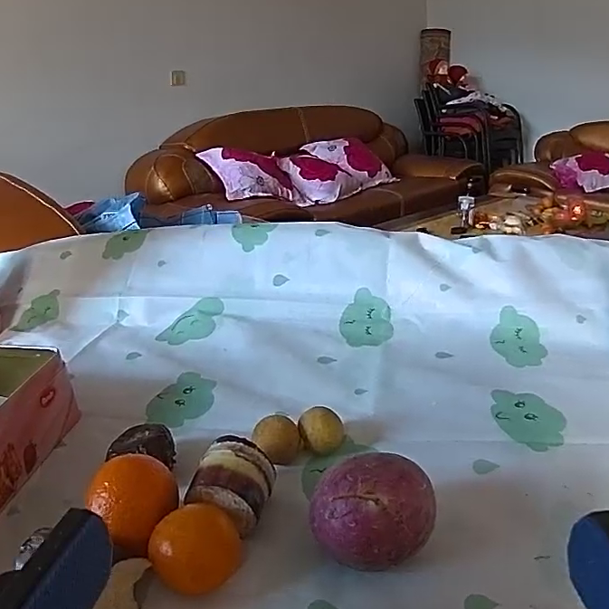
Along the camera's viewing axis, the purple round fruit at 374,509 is 20.2 centimeters out.
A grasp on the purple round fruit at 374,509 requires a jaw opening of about 5.0 centimeters.
